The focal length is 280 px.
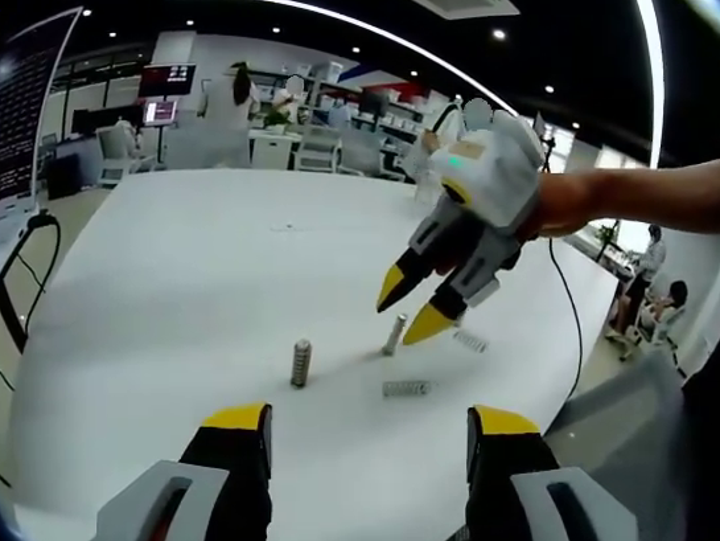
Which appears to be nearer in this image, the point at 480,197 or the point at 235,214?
the point at 480,197

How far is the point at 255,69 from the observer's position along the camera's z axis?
163.97 inches

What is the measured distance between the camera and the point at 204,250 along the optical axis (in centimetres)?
43.5

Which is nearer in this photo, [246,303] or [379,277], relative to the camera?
[246,303]

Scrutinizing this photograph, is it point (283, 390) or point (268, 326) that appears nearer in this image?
point (283, 390)

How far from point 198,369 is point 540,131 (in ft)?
8.215

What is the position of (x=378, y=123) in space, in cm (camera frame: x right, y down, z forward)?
(27.5, -239.6, 412.2)

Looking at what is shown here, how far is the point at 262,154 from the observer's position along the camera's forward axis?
267.5cm

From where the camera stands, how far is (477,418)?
3.42 inches

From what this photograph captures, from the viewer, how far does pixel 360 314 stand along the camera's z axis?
38.8 cm

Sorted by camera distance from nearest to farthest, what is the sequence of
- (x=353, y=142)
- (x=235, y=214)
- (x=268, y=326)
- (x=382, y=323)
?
(x=268, y=326) → (x=382, y=323) → (x=235, y=214) → (x=353, y=142)

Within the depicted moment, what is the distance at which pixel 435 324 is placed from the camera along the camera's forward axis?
0.225 m

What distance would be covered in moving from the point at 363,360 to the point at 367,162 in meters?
2.389

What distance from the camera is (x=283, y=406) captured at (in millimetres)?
235

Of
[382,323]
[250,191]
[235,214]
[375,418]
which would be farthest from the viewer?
[250,191]

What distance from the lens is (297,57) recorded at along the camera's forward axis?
442.0cm

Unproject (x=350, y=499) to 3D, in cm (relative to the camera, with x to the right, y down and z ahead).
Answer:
(-1.0, 18.1, 16.8)

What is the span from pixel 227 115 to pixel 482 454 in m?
2.627

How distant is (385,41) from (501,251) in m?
6.152

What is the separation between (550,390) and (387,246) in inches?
17.46

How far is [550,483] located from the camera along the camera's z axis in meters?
0.044

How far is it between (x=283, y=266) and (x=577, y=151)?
624.4 cm

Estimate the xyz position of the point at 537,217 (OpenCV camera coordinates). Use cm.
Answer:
(14.6, -4.5, 19.6)
